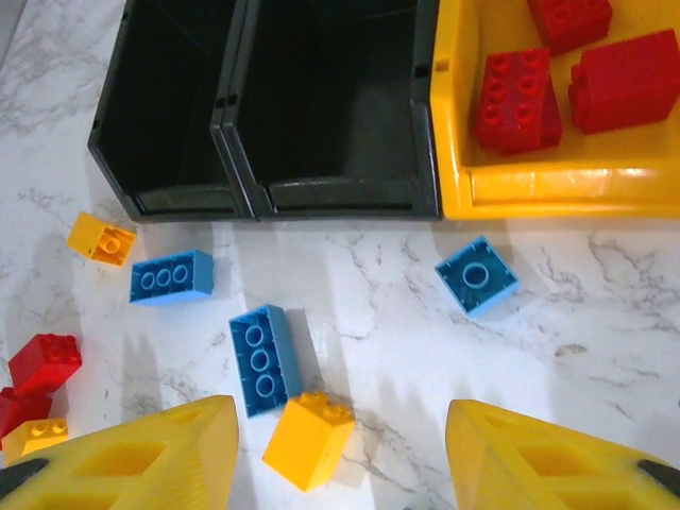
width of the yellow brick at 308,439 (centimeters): 4.2
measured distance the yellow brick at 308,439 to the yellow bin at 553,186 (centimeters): 17.9
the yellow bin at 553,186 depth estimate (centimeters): 19.7
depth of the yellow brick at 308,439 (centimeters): 22.4
